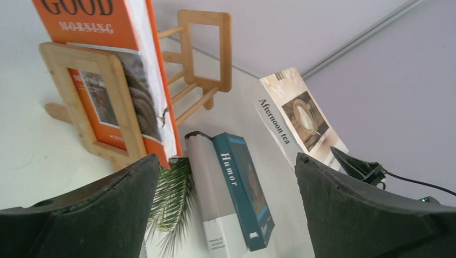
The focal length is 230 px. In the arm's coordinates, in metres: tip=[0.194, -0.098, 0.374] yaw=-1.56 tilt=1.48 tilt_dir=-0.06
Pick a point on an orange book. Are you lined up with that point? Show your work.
Orange book: pixel (109, 25)
Spot straight below the gripper: (88, 231)
Offset right in the image ≈ -0.091 m, after correcting for the viewing angle (in raw pixels, the point is right of the landing spot)
Offset up in the image ≈ 0.180 m
Image right, in the arm's axes = (cos(yaw), sin(yaw)) = (cos(-1.56), sin(-1.56)) = (0.011, -1.000)
Image up, in the arm's axes = (-sin(yaw), cos(yaw)) = (1.000, 0.011)
Move = offset right × image right + offset up × image up = -0.091 × (0.011, -1.000) + 0.180 × (1.000, 0.011) = (0.179, 0.093) m
Target = tip + move = (0.194, -0.098) + (0.179, 0.093) = (0.373, -0.005) m
Distance to move = √(0.179² + 0.093²) = 0.202 m
Lined up (within 0.02 m)? 0.202 ≥ 0.02, so no
